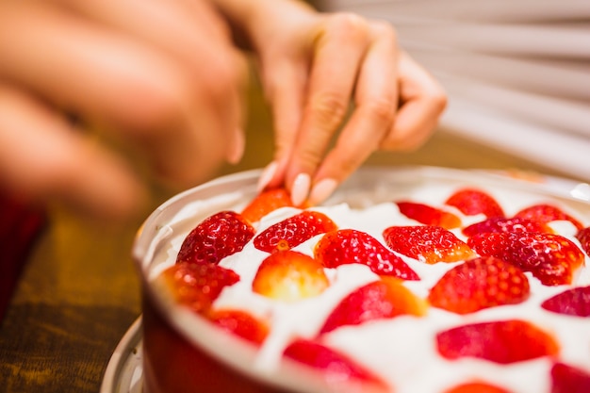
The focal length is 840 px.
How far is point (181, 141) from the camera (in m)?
0.176
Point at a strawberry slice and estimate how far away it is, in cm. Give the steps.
Location: (532, 253)
Opposite edges: (469, 237), (582, 264)
Size in the image = sqrt((582 - 469)^2 + (264 - 237)^2) = 116 px
Physical size: about 3.5 cm
Depth = focal length * physical size / size in the image = 840 * 3.5 / 116 = 25.3 cm
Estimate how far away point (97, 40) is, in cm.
16.9
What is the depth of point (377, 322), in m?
0.217
